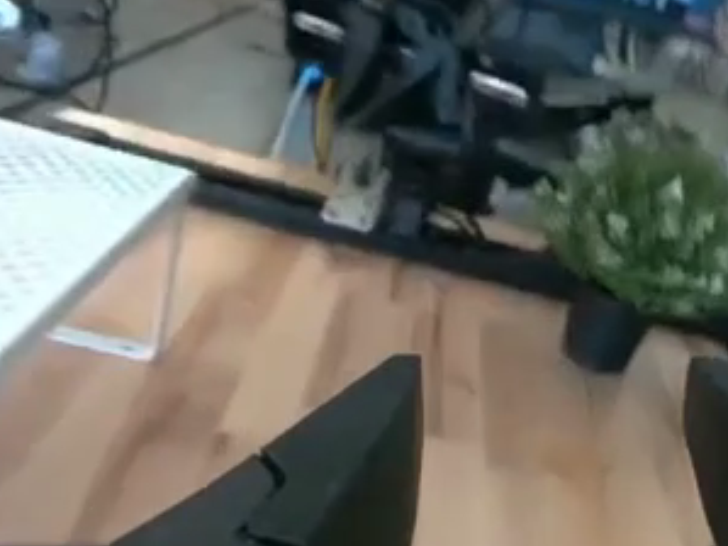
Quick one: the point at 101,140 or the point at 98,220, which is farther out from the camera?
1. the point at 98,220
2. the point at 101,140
2
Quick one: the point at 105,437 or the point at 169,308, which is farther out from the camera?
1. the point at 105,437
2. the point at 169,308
2
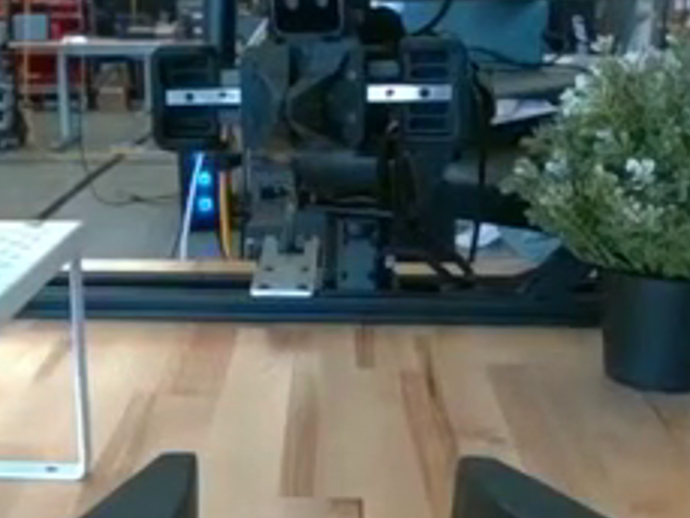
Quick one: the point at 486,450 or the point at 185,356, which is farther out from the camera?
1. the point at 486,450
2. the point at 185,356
2
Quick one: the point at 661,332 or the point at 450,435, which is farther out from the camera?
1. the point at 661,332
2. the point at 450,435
1
